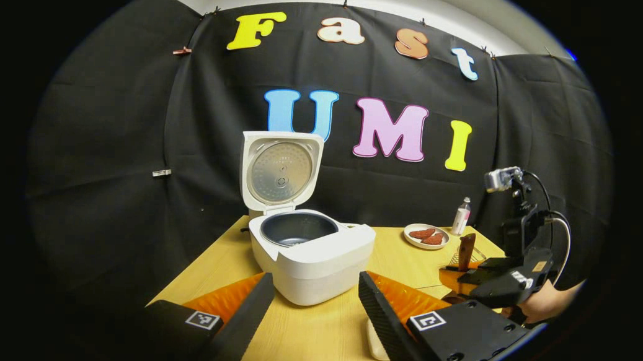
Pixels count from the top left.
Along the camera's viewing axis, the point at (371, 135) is 33 in out.
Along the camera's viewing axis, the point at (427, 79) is 31 in out.
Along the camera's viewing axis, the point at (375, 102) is 32 in out.
